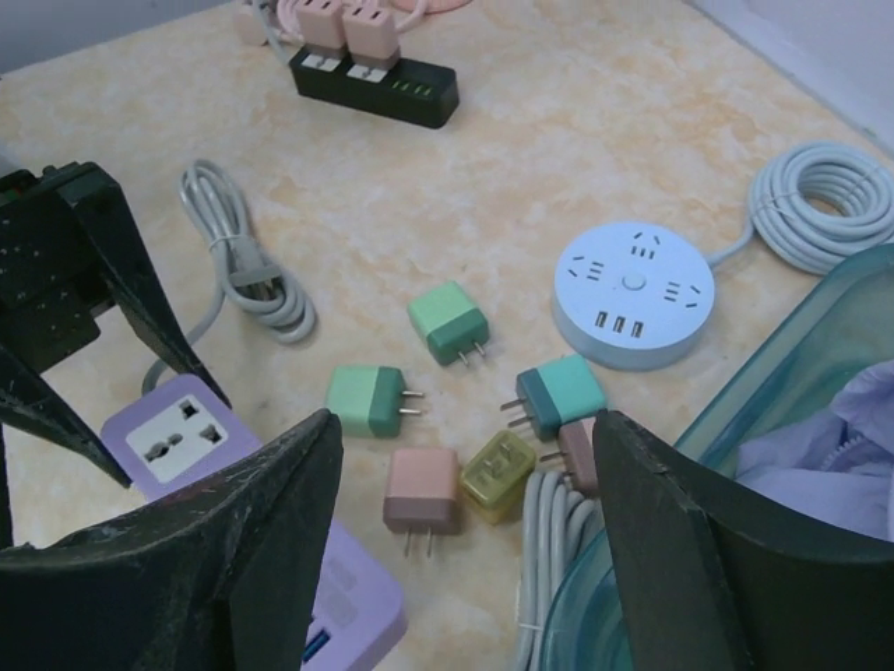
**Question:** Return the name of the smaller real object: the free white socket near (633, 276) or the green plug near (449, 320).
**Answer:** green plug

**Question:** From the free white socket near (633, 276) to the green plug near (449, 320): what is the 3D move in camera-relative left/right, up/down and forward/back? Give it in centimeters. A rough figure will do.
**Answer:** left by 13 / down by 3 / back by 1

